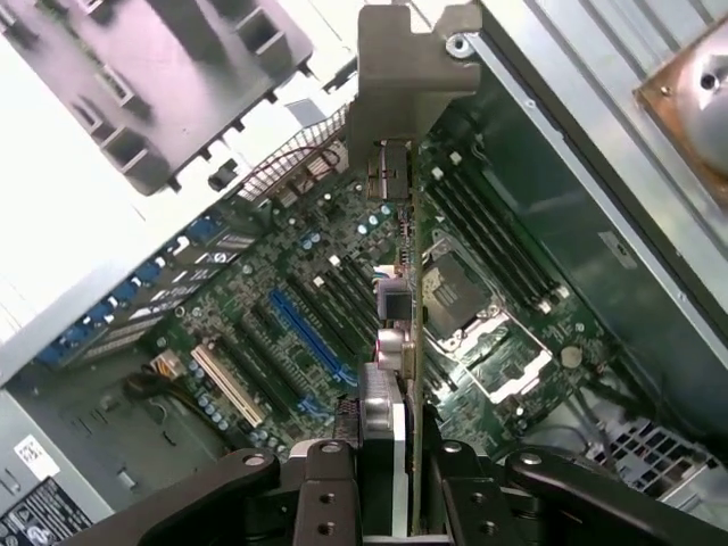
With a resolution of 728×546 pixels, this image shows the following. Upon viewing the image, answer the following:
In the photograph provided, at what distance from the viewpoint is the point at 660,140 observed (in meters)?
0.41

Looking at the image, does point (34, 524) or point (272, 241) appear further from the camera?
point (272, 241)

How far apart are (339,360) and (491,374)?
0.14 metres

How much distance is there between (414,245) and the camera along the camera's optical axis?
12.2 cm

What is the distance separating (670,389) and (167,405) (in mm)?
414

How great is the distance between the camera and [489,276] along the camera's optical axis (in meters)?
0.39

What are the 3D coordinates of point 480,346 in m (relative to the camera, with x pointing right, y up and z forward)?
(0.103, -0.060, 0.392)

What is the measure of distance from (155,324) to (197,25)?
252 mm

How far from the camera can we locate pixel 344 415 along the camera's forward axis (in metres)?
0.14

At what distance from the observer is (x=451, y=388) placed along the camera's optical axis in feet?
1.29

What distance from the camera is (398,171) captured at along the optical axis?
123mm

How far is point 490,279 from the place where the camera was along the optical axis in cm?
39.4

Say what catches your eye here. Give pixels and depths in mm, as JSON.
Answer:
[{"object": "CPU socket", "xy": [461, 299], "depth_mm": 394}, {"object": "gpu", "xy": [398, 297], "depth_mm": 133}, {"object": "green motherboard", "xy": [284, 284], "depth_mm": 394}]

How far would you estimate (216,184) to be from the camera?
24.1cm

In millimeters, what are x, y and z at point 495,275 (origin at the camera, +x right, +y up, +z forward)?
(116, 2, 393)

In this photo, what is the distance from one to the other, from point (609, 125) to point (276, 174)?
0.31 meters

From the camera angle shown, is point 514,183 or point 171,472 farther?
point 514,183

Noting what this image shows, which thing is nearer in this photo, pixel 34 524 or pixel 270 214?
pixel 34 524
